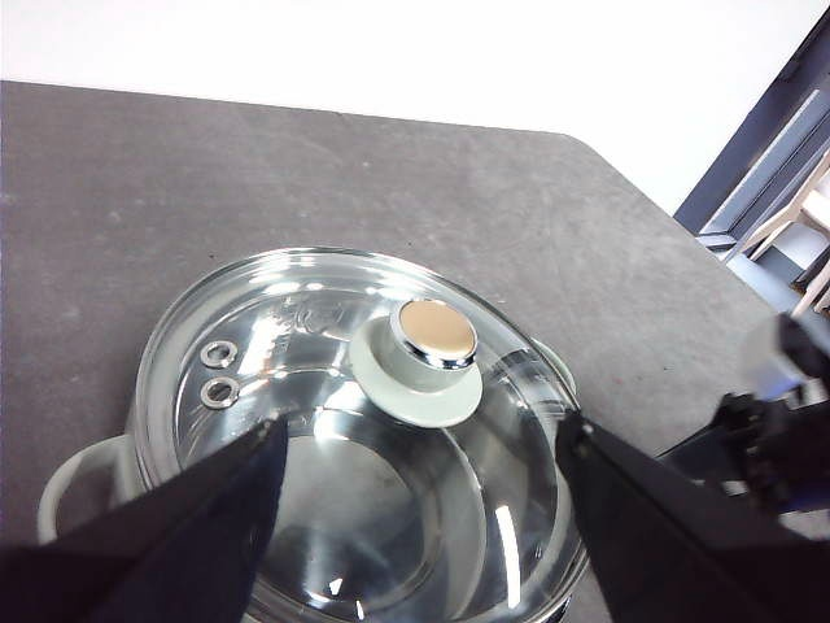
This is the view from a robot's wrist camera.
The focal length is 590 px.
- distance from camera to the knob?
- 0.256 metres
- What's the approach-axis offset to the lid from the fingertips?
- 0.238 metres
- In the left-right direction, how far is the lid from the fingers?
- 0.050 metres left
